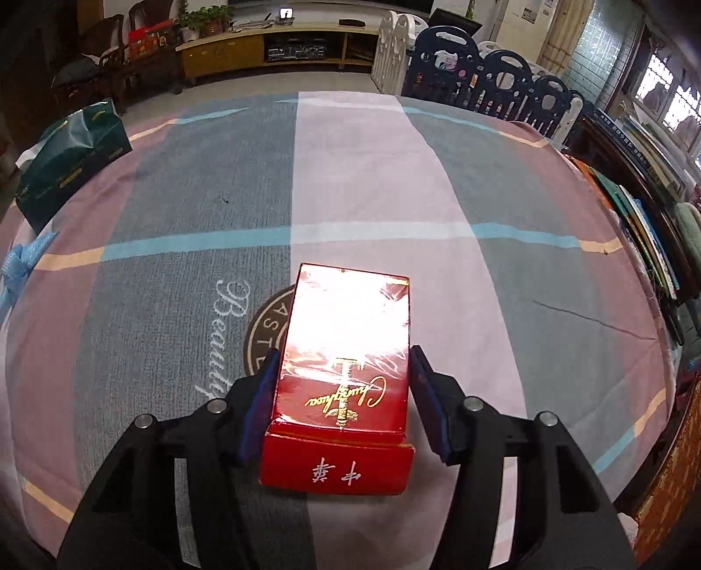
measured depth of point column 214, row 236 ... 6.4 in
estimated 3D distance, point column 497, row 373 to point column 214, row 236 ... 7.8 in
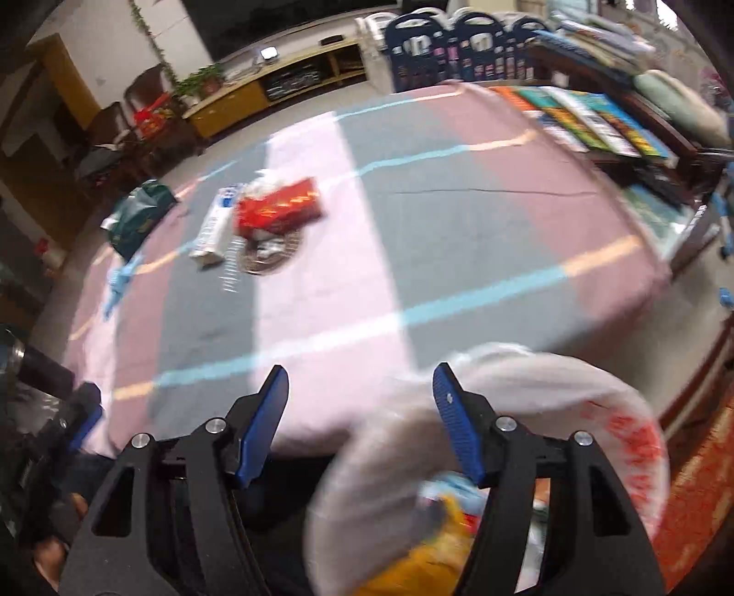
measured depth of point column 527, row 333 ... 7.5 in
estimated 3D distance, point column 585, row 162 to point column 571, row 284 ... 7.3 in
